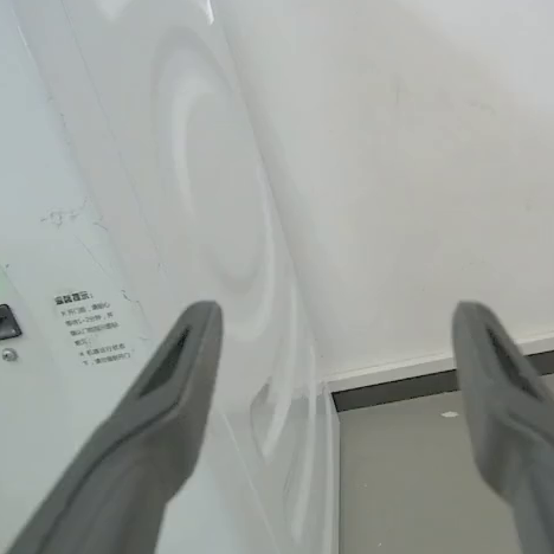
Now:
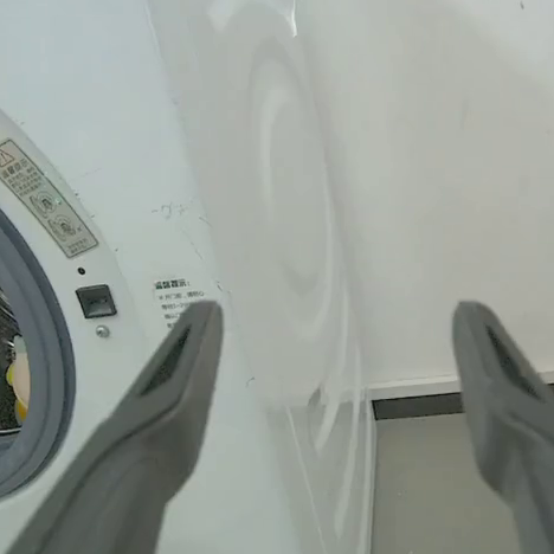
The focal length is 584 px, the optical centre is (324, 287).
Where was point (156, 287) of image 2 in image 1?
[57, 302]
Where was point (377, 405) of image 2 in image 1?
[337, 397]
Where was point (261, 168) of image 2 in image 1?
[174, 164]
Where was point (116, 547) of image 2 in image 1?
on the gripper
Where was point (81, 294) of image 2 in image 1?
out of view
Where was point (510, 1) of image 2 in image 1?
out of view
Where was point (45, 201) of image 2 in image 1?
out of view
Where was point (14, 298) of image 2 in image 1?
out of view
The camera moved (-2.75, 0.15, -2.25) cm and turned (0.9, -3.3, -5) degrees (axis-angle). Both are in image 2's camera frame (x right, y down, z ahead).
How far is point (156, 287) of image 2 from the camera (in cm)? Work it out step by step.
In image 1: (57, 302)
Lens distortion: small
With the camera's turn undone = (57, 302) rotated by (-0.9, 3.3, 5) degrees = (96, 289)
Parallax in x = 96 - 156 = -60 px
Pixels from centre = 96 - 324 = -228 px
Depth = (focal length * move right - pixels from centre * move ahead) / parallax = (584 * (-2.75) - (-228) * (-2.25)) / (-60) = (-1606 - 513) / (-60) = -2119 / (-60) = 35.3 cm
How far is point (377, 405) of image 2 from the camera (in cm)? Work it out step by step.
In image 1: (337, 397)
Lens distortion: small
With the camera's turn undone = (337, 397) rotated by (-0.9, 3.3, 5) degrees = (361, 409)
Parallax in x = 361 - 377 = -16 px
Pixels from centre = 361 - 324 = 37 px
Depth = (focal length * move right - pixels from centre * move ahead) / parallax = (584 * (-2.75) - 37 * (-2.25)) / (-16) = (-1606 - (-83.25)) / (-16) = -1522.75 / (-16) = 95.2 cm
